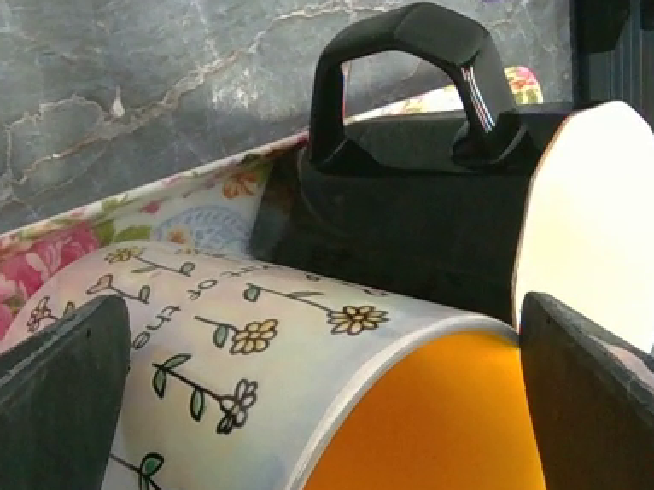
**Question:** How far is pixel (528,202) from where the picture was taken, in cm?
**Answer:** 16.2 cm

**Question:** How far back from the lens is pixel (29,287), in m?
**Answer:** 0.200 m

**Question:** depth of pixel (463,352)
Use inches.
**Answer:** 6.2 in

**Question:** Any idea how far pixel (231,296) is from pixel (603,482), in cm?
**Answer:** 8.3 cm

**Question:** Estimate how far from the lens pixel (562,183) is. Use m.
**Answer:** 0.171 m

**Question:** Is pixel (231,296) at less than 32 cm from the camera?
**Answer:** yes

